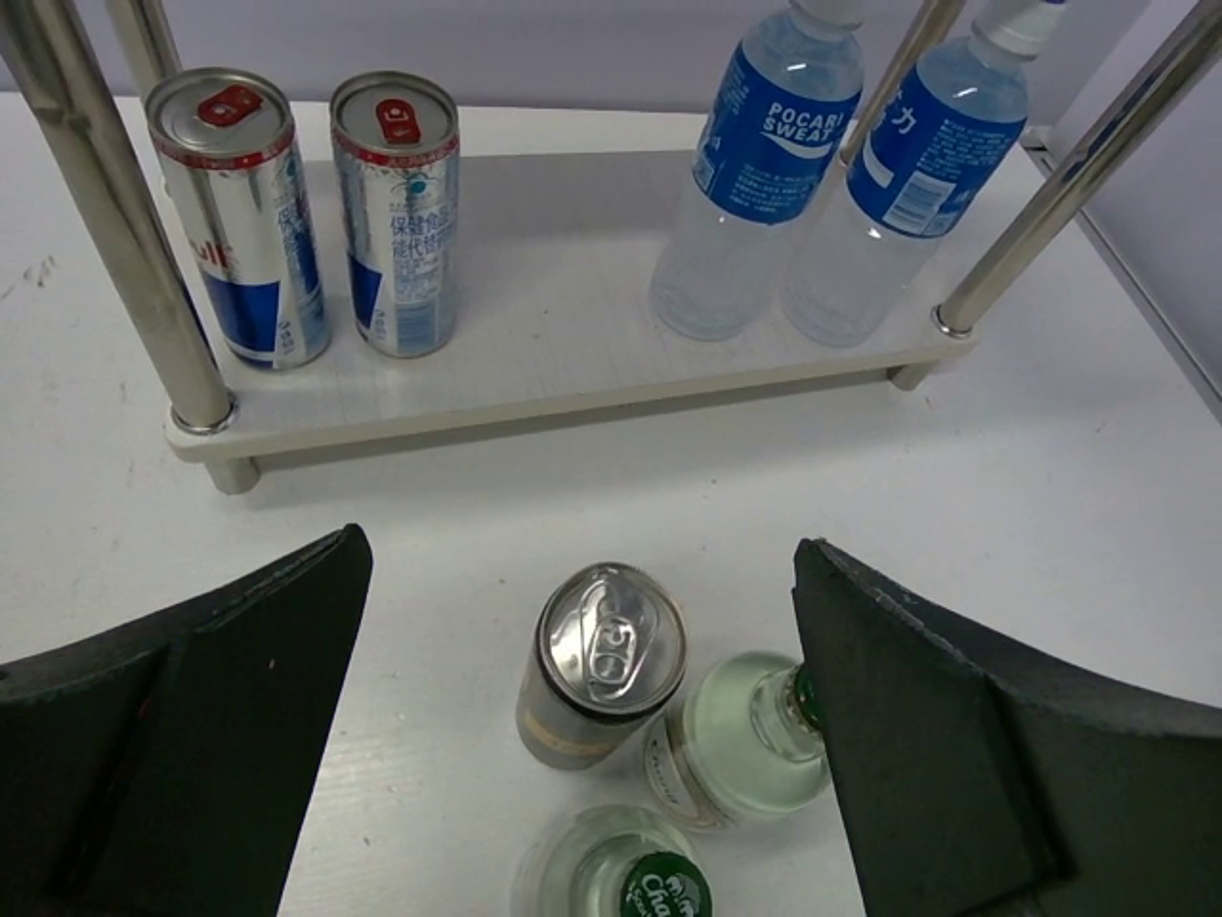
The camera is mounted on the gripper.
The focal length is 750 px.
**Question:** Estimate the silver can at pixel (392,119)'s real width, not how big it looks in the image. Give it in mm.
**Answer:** 48 mm

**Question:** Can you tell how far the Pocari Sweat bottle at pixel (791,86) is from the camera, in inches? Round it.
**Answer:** 12 in

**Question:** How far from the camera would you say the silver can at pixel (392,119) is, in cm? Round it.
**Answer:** 30 cm

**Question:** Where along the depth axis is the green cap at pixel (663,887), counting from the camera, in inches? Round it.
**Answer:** 8 in

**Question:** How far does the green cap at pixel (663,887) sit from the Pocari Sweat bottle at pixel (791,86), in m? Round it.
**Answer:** 0.31 m

